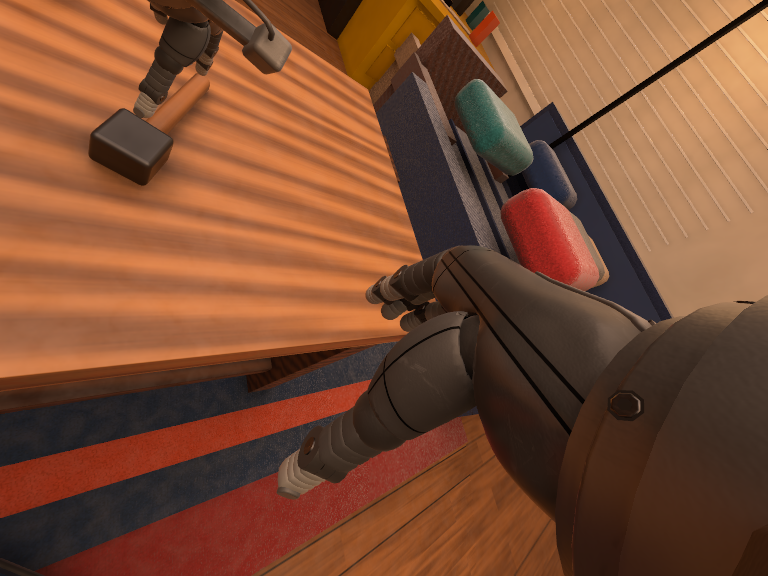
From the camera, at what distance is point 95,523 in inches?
28.67

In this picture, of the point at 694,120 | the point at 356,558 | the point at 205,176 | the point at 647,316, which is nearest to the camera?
the point at 205,176

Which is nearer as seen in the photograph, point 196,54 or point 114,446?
point 196,54

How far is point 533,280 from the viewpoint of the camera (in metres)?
0.079

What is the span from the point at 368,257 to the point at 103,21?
18.85 inches

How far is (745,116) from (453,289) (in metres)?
2.989

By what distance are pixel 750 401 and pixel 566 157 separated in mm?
2666

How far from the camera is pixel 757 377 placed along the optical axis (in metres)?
0.030

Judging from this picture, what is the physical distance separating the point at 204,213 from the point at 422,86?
1.825 m

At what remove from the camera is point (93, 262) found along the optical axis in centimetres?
30.0

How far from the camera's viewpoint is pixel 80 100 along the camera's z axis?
1.144 ft

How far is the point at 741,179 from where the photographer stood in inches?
74.12

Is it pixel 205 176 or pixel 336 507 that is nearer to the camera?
pixel 205 176

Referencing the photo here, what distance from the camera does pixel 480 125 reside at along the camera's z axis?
1511 millimetres

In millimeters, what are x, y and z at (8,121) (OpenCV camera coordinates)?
(-360, -160, 298)

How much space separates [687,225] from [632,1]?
1.727 m

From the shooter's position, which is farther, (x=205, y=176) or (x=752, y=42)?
(x=752, y=42)

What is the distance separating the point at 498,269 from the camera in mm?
87

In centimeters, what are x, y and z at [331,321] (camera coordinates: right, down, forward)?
(-7.9, 5.0, 46.5)

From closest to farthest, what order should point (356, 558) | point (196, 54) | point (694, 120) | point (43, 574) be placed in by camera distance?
point (196, 54), point (43, 574), point (356, 558), point (694, 120)

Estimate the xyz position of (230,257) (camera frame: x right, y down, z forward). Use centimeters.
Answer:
(-19.6, -3.9, 39.6)

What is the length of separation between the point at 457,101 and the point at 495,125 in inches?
11.36

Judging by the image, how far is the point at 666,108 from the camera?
2135 millimetres
